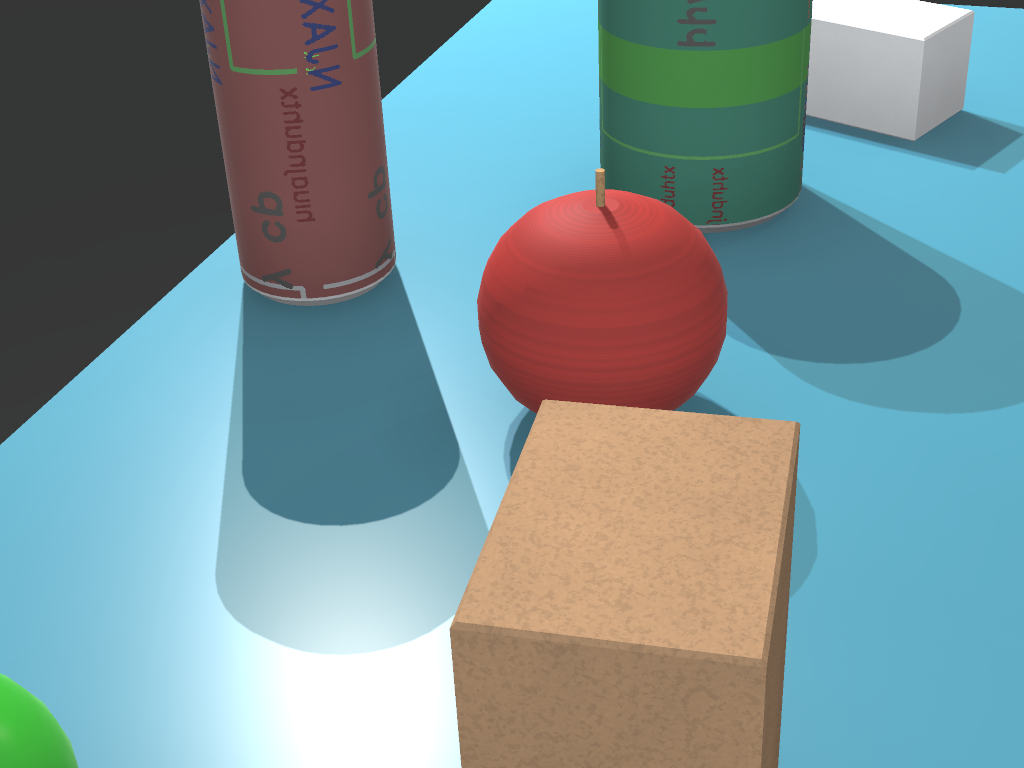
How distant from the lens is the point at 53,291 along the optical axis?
2.00m

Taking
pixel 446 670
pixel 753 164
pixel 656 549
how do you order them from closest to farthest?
pixel 656 549 → pixel 446 670 → pixel 753 164

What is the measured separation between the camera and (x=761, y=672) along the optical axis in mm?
215

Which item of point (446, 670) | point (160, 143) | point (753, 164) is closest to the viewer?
point (446, 670)

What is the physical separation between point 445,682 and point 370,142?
0.666 feet

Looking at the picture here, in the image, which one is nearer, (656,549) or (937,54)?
(656,549)

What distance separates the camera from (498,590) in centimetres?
23.0

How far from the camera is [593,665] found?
222 millimetres

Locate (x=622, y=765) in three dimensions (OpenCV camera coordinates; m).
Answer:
(0.017, 0.058, 0.231)

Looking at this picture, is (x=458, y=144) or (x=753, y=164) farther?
(x=458, y=144)

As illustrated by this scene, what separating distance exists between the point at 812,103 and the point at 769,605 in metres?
0.43

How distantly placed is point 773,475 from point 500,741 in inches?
2.48

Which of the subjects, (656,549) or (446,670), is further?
(446,670)

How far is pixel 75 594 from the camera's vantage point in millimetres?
381

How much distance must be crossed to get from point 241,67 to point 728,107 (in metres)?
0.16

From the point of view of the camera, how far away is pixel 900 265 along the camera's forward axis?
512 mm

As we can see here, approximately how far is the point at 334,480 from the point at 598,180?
0.11 meters

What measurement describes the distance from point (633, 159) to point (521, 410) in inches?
5.08

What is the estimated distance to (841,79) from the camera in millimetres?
610

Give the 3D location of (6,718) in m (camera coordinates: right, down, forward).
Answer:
(-0.091, 0.060, 0.273)

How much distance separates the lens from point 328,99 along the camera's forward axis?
1.535 ft

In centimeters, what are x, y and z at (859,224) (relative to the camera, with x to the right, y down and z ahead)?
(12.3, -5.7, 54.0)

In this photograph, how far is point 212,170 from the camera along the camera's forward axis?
7.634 ft
